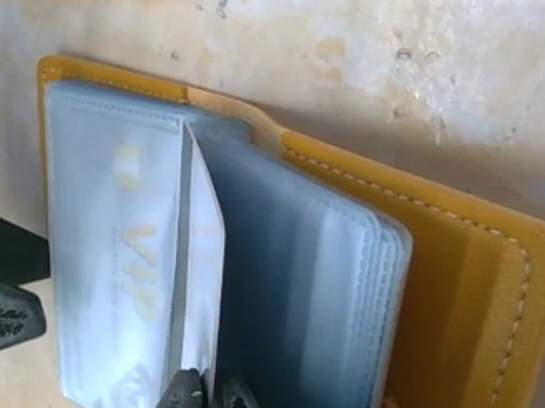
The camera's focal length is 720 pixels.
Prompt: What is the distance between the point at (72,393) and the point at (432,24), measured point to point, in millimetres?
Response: about 148mm

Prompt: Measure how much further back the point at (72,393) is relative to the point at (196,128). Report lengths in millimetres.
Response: about 57mm

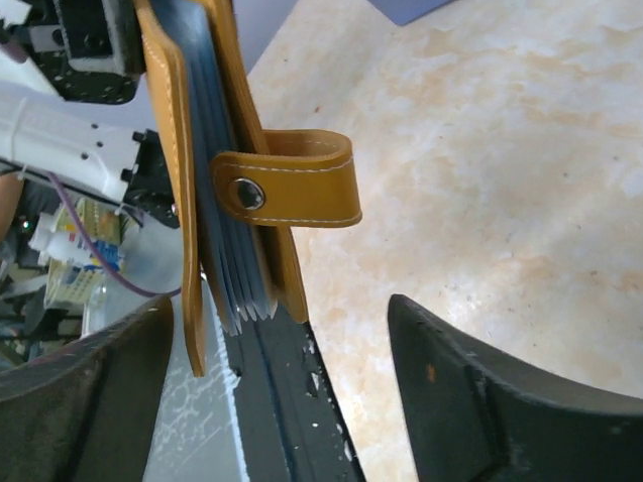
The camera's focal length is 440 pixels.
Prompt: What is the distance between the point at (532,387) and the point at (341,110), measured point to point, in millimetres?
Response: about 427mm

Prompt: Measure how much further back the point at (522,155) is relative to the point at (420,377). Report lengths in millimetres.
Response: about 184mm

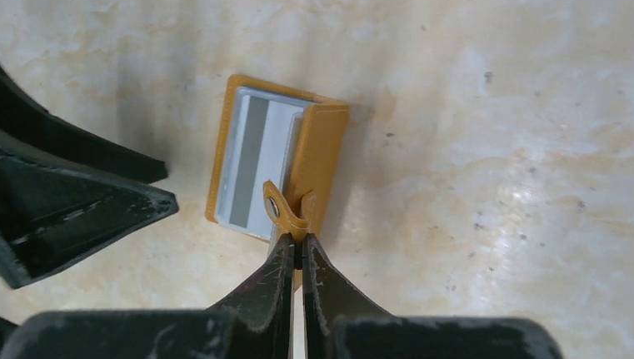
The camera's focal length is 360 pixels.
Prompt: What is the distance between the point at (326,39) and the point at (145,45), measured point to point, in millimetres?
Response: about 135mm

